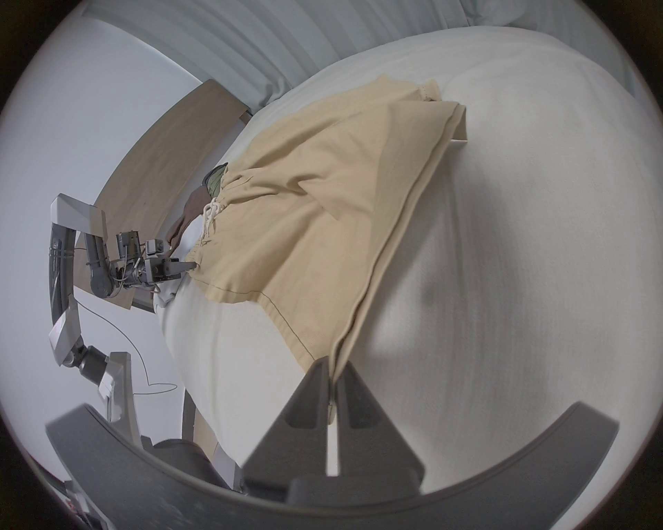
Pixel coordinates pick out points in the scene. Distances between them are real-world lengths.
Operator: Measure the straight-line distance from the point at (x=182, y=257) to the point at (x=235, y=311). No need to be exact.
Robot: 35 centimetres.
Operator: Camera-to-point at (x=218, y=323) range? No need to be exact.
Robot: 20 centimetres.
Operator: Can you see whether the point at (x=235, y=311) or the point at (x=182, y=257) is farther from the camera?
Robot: The point at (x=182, y=257).
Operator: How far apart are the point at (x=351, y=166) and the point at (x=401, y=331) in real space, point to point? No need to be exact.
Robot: 13 centimetres.
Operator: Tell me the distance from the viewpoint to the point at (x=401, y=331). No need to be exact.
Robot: 9 centimetres.
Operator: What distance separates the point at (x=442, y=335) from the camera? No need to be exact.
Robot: 8 centimetres.
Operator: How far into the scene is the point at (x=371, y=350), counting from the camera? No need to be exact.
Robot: 10 centimetres.
